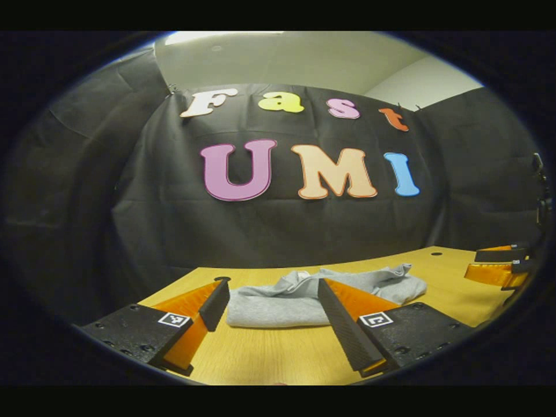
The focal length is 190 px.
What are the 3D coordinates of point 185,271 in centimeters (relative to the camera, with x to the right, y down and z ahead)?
(-36.5, 28.2, 62.6)

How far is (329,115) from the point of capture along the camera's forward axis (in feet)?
2.516

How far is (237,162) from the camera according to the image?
0.681m

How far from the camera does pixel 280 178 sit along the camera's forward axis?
685 millimetres

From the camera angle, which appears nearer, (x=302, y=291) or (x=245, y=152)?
(x=302, y=291)

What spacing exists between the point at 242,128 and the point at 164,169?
1.238ft

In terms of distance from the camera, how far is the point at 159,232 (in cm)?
61.6

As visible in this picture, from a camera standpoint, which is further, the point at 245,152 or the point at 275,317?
the point at 245,152

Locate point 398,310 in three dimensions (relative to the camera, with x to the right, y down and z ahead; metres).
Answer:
(0.061, 0.057, 0.064)

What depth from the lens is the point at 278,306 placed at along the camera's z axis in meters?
0.300

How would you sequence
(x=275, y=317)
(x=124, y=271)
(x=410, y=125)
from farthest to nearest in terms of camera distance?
(x=410, y=125) → (x=124, y=271) → (x=275, y=317)

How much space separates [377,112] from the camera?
2.622ft

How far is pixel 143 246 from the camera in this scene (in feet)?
1.929

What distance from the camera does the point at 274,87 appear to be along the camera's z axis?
2.517ft

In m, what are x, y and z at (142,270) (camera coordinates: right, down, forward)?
(-0.557, 0.284, 0.572)

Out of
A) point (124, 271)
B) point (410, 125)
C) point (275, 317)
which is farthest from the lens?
point (410, 125)

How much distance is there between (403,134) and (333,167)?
1.840ft

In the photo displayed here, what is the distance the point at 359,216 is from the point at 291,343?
0.606 meters

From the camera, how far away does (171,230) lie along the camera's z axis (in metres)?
0.628

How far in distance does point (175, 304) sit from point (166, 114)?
95.4cm

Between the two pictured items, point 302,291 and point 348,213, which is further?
point 348,213

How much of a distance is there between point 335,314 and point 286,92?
100.4 cm

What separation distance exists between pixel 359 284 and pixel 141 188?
0.854 metres
